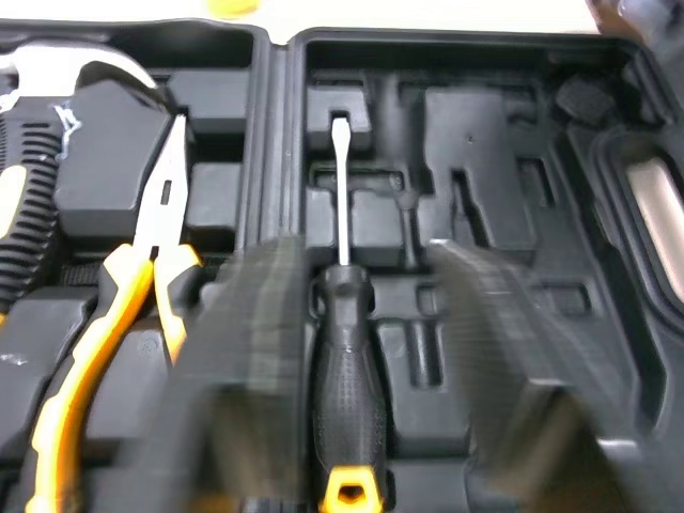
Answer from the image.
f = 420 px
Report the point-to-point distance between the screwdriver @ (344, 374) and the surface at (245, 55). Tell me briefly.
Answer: Close to 16.9 cm.
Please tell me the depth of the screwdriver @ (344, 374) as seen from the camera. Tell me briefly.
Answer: Its depth is about 13.7 cm.
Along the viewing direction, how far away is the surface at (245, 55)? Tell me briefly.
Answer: 21.4 cm.
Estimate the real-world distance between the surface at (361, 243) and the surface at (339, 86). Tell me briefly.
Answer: roughly 8.4 cm
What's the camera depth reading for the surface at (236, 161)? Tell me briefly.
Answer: 18.4 cm or so.
